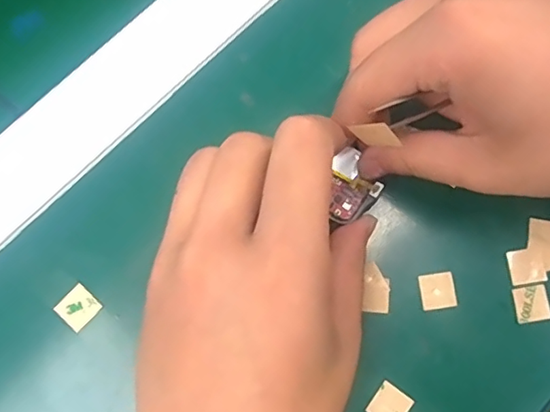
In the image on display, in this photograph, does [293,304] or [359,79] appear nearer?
[293,304]

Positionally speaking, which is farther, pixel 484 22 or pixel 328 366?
pixel 328 366

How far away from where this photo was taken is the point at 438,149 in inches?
8.06

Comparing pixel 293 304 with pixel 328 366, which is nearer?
pixel 293 304

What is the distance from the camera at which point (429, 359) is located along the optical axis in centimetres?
23.2

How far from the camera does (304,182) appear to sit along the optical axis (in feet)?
0.55

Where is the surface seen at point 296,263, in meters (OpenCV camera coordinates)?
(0.007, 0.017, 0.161)

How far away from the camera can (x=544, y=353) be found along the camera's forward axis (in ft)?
0.75

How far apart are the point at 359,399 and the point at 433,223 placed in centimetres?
8.4

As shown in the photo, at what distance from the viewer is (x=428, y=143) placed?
20.6cm

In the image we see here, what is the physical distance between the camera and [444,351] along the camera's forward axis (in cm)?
23.2

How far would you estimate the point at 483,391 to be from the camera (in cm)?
22.8

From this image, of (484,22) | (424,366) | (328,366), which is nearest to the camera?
(484,22)

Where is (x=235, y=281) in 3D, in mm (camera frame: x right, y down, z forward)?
(-11, 23, 165)

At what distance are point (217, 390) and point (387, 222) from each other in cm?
11.3

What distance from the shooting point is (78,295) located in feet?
0.80

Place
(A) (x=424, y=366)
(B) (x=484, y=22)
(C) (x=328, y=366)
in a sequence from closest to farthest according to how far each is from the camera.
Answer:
(B) (x=484, y=22)
(C) (x=328, y=366)
(A) (x=424, y=366)

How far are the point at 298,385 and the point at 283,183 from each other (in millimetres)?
64

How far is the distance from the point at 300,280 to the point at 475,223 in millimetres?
117

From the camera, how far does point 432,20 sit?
16.8 cm

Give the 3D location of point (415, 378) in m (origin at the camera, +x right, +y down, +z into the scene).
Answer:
(0.061, 0.074, 0.231)

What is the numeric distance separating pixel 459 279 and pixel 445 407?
5.5cm
